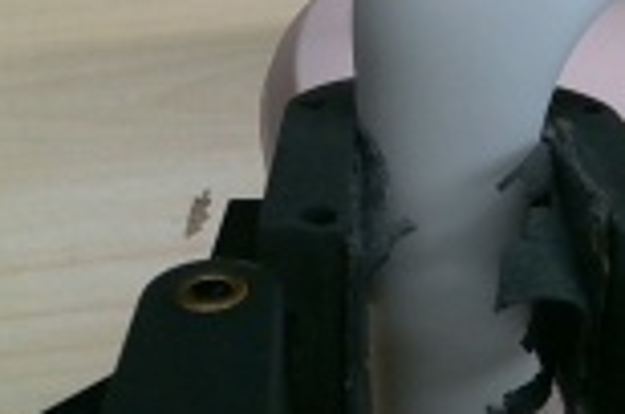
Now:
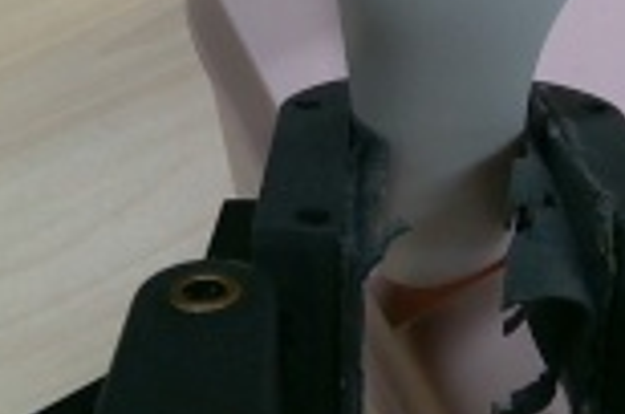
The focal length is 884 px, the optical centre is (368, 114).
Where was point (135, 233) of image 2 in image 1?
hidden
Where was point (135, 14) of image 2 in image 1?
hidden
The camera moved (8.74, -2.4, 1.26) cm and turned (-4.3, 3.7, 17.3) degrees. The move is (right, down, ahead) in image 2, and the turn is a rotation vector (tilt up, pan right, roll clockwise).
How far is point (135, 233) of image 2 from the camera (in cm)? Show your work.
Same point in image 1: hidden, so can't triangulate
Estimated depth ≈ 26.9 cm
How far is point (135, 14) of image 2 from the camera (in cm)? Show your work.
Same point in image 1: hidden, so can't triangulate
Estimated depth ≈ 29.8 cm
